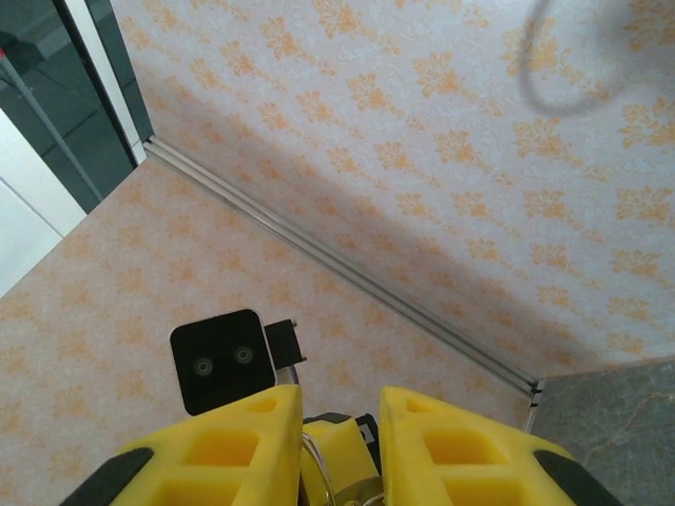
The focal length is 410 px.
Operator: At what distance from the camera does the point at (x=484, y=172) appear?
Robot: Close to 19.2 inches.
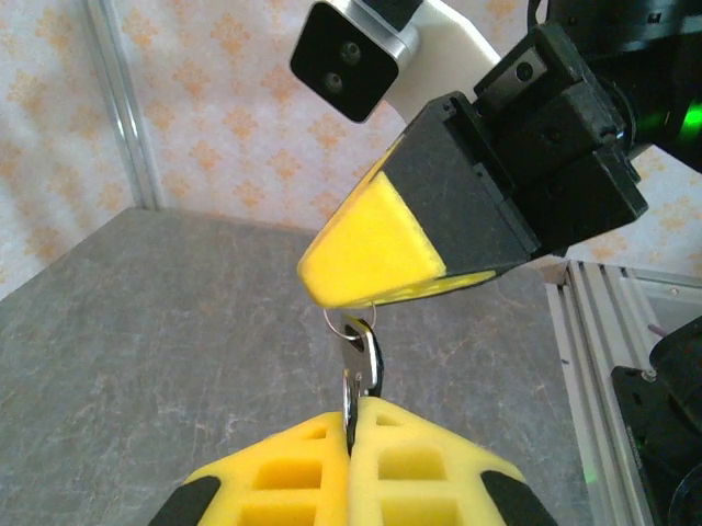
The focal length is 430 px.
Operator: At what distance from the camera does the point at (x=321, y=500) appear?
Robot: Close to 2.4 inches.
